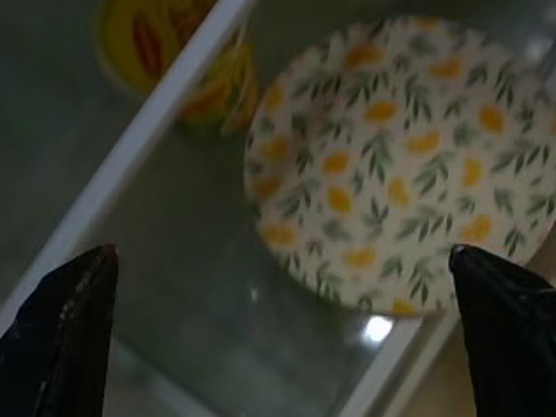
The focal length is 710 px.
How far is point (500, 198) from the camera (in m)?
0.269
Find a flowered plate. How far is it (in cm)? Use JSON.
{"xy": [408, 168], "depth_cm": 28.0}
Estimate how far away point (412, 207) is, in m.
0.276
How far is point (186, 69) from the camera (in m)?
0.183
